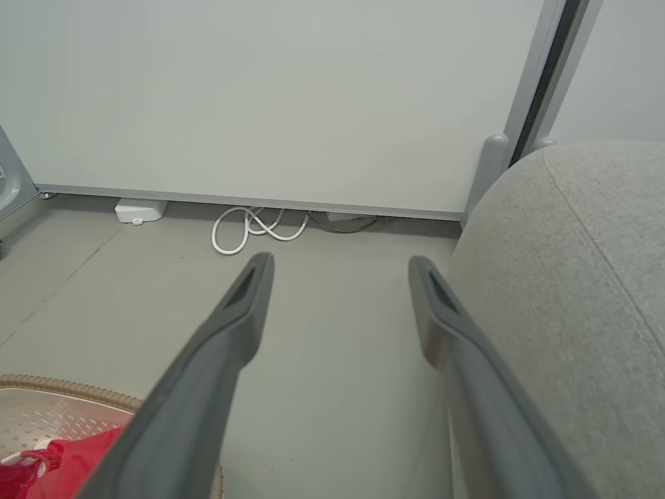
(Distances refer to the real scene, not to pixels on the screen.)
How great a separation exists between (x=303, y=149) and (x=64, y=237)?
21.85 inches

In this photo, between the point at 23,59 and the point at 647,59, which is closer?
the point at 647,59

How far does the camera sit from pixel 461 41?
47.4cm

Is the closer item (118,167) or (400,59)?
(400,59)

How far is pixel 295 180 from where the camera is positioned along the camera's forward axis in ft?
2.162

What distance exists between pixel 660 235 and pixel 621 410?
10.5cm

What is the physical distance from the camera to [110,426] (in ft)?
1.096

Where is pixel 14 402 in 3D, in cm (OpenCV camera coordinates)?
(-31.5, 15.2, 32.9)

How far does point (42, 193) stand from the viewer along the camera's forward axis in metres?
0.763

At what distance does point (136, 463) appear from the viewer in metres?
0.053

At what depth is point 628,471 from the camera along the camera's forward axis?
0.123 metres

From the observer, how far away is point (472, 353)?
70 mm

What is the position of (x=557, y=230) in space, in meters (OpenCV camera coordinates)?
(0.151, -0.013, 0.221)

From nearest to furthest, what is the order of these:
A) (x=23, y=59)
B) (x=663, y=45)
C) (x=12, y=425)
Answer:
(x=12, y=425) < (x=663, y=45) < (x=23, y=59)

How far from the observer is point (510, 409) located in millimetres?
59

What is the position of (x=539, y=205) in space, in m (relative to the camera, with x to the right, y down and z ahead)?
(0.156, -0.033, 0.250)

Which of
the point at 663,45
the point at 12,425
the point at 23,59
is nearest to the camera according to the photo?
the point at 12,425

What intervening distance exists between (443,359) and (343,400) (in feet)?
1.404

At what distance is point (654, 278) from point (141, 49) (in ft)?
2.250

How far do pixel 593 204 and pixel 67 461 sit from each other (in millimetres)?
449

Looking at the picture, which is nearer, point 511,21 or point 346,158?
point 511,21

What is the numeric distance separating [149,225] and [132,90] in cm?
28.9

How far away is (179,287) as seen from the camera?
24.39 inches
